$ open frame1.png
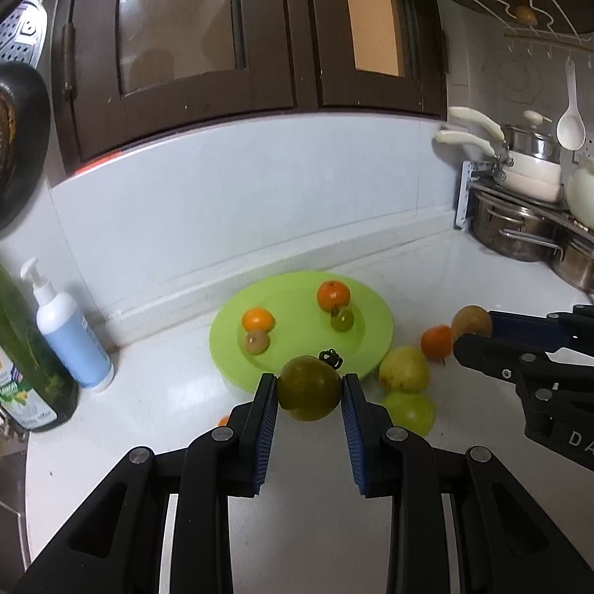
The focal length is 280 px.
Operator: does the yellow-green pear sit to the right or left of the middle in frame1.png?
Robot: Right.
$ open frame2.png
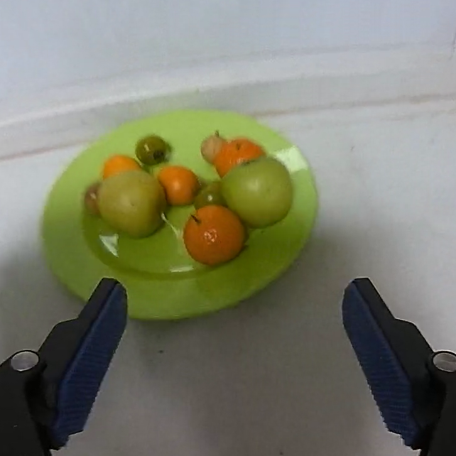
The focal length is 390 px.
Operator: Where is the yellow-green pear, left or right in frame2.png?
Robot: Left.
